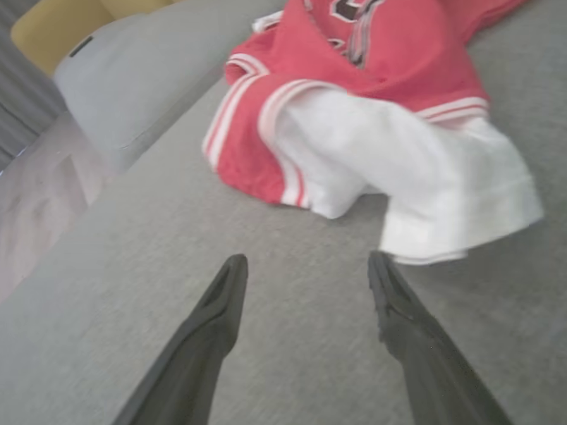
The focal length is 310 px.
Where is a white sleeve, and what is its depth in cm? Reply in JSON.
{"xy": [448, 170], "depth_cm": 10.4}
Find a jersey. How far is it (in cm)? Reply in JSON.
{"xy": [372, 45], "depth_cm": 16.9}
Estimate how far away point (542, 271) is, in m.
0.110
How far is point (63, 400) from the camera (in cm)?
16.8
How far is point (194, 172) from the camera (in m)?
0.235
